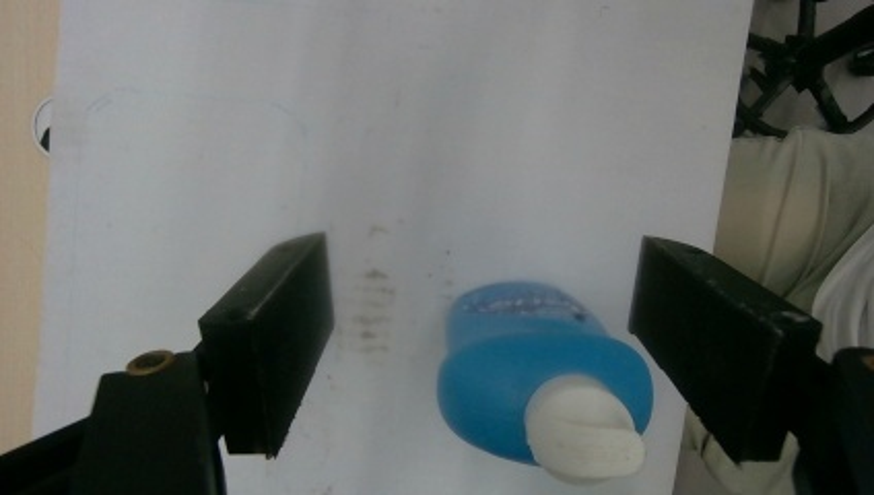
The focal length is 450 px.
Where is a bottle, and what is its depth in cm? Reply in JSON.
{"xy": [534, 357], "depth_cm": 16.3}
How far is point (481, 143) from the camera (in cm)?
32.3
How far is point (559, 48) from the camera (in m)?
0.32
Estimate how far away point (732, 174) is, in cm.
44.5
